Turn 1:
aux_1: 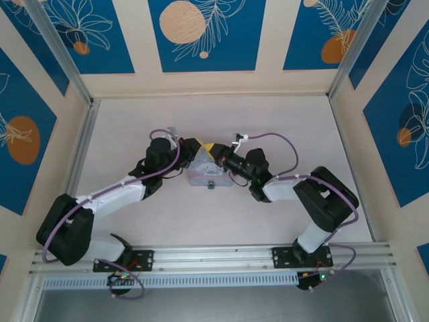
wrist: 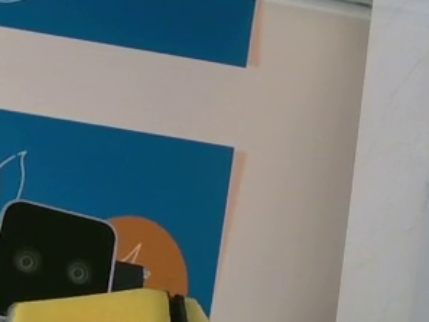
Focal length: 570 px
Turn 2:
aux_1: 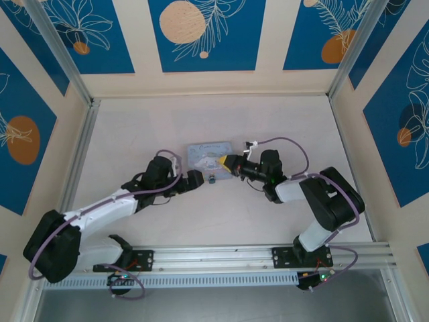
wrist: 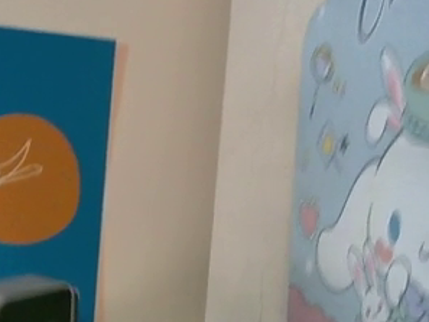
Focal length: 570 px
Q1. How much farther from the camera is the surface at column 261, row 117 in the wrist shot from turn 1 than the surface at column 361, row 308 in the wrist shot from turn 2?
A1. 58.1cm

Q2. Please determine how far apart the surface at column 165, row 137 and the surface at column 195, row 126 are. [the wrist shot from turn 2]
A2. ~4.3cm

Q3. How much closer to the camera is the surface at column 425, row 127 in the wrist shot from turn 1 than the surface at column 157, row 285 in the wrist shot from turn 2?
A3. 24.2cm

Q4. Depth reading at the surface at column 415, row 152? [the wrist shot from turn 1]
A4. ~49.6cm

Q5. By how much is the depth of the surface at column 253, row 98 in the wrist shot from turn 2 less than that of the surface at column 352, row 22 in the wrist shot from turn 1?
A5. 22.6cm

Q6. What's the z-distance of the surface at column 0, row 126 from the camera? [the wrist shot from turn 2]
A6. ~69.7cm

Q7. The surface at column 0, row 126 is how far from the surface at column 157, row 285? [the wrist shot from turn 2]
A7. ~28.2cm

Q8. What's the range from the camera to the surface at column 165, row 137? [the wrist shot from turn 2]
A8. ~74.2cm

